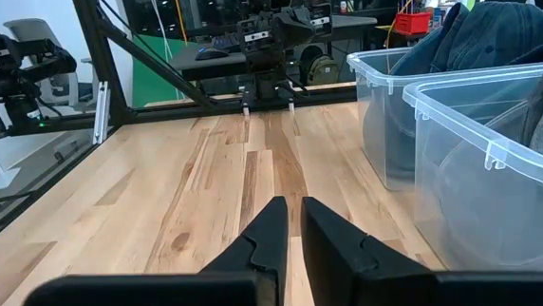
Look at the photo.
<question>Tell me the distance from the viewpoint to the spot at pixel (461,259). In millimeters, please. No need to be exact. Just the number.</question>
<answer>255</answer>
<question>Tell me the distance from the viewpoint to the spot at pixel (441,88). In millimeters, please. No need to be exact. Just the number.</question>
<answer>313</answer>
<question>Tell me the distance from the viewpoint to the spot at pixel (186,239). In millimeters, please. No need to be exact. Just the number.</question>
<answer>350</answer>
<question>Tell me the distance from the viewpoint to the spot at pixel (154,149). In millimeters, please. No need to be exact. Just the number.</question>
<answer>593</answer>
<question>Tell me the distance from the viewpoint to the spot at pixel (357,35). In millimeters, please. No need to be exact. Just the number.</question>
<answer>1170</answer>
<question>Tell me the distance from the viewpoint to the spot at pixel (530,66). In millimeters, please. No need to be exact. Just the number.</question>
<answer>309</answer>
